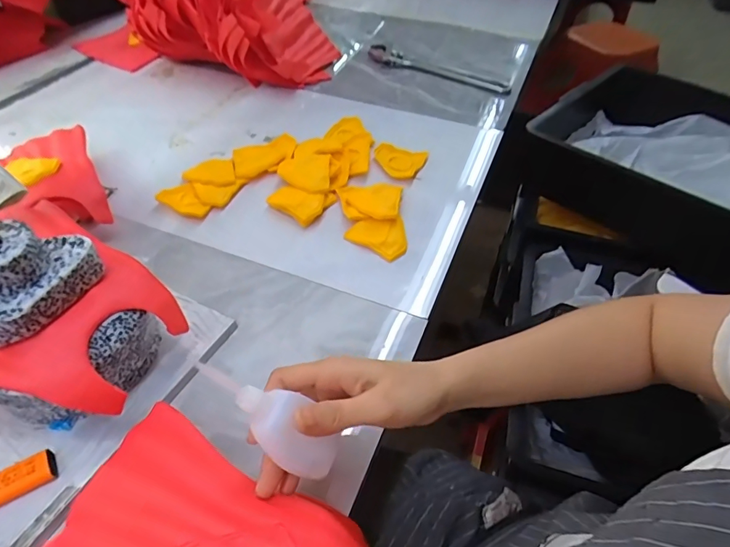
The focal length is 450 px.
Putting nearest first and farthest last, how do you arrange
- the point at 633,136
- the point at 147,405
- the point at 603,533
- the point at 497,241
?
the point at 603,533
the point at 147,405
the point at 633,136
the point at 497,241

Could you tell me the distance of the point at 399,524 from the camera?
413 mm

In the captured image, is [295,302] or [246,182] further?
[246,182]

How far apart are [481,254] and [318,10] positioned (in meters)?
0.868

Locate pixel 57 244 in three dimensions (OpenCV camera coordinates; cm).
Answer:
(-24.5, -2.3, 35.4)

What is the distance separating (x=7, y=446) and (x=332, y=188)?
42.7cm

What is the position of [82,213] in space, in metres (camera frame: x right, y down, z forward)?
(-0.337, -0.072, 0.532)

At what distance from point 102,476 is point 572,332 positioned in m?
0.358

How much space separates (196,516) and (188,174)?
47.1 cm

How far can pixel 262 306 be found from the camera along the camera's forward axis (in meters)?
0.477

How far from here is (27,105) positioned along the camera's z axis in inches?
30.13

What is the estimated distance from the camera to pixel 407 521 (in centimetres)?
41.4

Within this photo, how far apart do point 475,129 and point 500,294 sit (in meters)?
0.297

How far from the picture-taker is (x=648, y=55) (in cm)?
175.8

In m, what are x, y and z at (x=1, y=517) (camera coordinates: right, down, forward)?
(-0.263, 0.177, 0.322)

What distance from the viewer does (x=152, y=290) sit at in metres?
0.388

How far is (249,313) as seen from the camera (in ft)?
1.538

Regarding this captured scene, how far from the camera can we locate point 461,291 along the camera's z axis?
1.509 meters

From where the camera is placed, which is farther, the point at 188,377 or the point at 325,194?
the point at 325,194

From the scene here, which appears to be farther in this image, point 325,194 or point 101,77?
point 101,77

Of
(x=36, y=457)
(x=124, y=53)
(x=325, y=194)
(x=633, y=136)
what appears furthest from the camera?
(x=124, y=53)

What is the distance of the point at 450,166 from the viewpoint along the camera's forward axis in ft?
2.790
